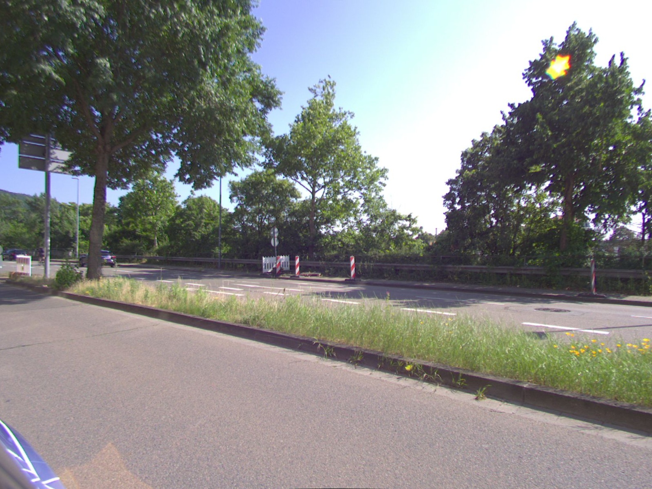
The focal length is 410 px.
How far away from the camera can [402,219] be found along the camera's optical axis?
2392 cm

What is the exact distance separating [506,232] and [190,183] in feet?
48.7

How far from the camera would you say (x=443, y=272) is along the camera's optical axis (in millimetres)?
19335

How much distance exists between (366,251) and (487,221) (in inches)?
320

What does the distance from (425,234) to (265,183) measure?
1334 centimetres

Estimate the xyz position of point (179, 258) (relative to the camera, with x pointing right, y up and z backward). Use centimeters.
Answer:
(-1381, -123, -3879)

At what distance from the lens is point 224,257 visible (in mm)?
37070

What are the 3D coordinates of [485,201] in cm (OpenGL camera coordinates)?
(944, 243, -2367)

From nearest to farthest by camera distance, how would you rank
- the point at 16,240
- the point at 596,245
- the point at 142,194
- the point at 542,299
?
1. the point at 542,299
2. the point at 596,245
3. the point at 142,194
4. the point at 16,240

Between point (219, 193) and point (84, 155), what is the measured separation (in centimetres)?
1563

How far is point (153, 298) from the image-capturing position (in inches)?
422

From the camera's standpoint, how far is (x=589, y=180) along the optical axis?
1674 cm

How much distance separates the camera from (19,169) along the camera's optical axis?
1822 centimetres

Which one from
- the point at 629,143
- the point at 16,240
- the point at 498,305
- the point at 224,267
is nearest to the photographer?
the point at 498,305

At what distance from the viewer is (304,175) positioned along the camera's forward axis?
1071 inches

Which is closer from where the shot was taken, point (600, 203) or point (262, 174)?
point (600, 203)

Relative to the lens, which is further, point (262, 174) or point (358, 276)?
point (262, 174)

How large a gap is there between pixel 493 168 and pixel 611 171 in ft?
16.4

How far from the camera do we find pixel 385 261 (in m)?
22.2

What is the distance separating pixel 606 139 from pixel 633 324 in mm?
8523

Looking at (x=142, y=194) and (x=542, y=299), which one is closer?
(x=542, y=299)

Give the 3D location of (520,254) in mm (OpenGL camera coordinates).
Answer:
(10092, -474, -20730)

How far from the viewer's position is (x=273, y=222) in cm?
3314
